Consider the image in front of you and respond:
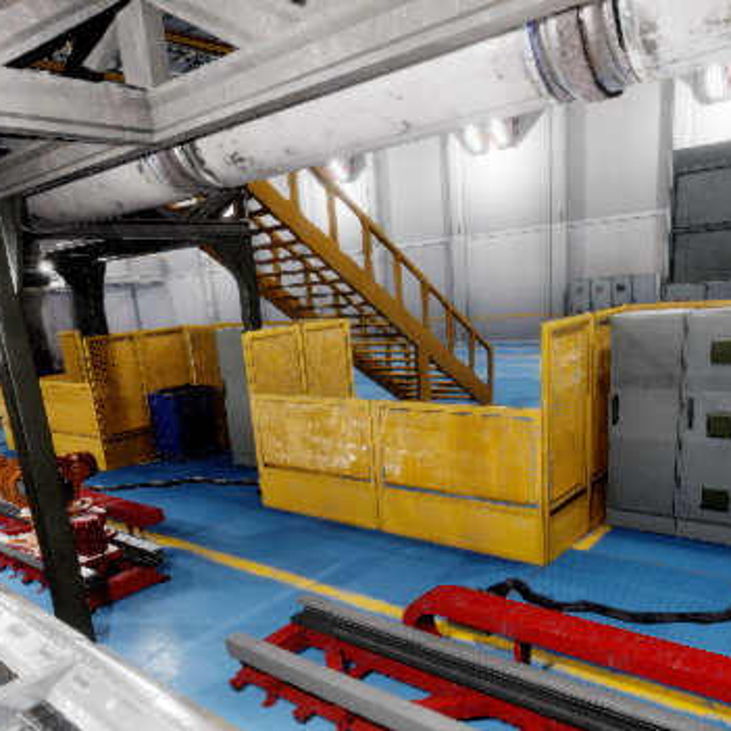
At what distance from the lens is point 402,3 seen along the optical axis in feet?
7.59

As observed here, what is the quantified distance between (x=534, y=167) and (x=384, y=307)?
628 inches

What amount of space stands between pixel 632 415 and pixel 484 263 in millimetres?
20556

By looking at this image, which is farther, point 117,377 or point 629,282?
point 629,282

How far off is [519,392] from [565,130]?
12302 millimetres

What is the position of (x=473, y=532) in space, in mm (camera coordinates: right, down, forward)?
(1103, 1722, 6607)

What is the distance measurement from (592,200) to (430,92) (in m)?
23.1

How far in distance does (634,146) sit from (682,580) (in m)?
20.1

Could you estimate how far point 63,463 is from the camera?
680 centimetres

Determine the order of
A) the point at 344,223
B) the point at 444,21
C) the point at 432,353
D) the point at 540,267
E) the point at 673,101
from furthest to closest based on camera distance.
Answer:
the point at 344,223, the point at 540,267, the point at 673,101, the point at 432,353, the point at 444,21

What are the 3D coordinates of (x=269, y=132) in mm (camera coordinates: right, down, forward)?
(-400, -932, 2978)

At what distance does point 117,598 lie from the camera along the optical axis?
236 inches

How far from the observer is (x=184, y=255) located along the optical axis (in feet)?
127

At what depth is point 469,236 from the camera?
27.0 meters

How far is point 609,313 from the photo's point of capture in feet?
22.8

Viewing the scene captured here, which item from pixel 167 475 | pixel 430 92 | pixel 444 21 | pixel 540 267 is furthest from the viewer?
pixel 540 267

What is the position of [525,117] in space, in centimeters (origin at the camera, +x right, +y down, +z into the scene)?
(554, -827, 2509)

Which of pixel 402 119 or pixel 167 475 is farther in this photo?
pixel 167 475

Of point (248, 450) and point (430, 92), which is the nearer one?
point (430, 92)

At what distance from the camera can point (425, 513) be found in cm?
697

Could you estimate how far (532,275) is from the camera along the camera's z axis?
2555cm

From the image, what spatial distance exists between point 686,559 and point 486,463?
6.71 ft

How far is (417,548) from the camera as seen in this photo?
22.2ft
